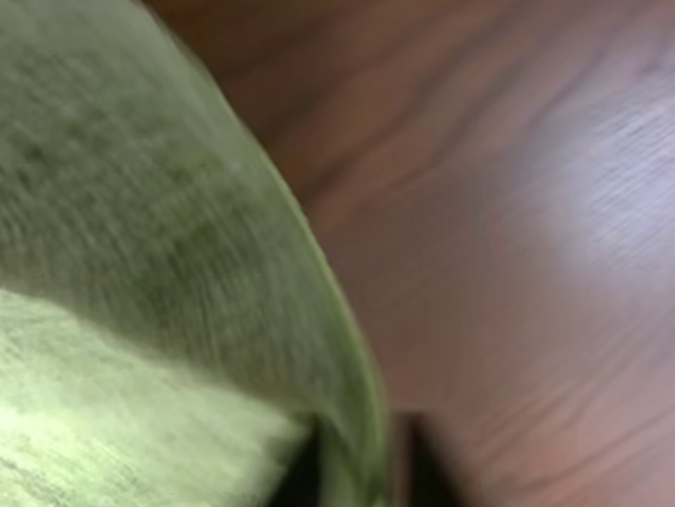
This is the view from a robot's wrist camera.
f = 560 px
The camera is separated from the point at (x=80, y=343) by 17 centimetres.
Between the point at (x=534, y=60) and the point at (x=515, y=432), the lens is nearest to the point at (x=534, y=60).
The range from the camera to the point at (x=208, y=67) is 16 centimetres.
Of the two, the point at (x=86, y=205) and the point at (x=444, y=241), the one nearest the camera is the point at (x=86, y=205).
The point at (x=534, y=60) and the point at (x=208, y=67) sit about 12 centimetres from each other.
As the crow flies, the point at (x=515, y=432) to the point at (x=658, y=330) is 11 centimetres.
